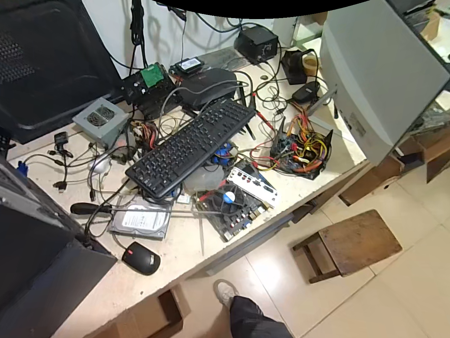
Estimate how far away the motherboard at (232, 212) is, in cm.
63.7
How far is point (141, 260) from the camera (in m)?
0.568
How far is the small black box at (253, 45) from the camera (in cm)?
92.0
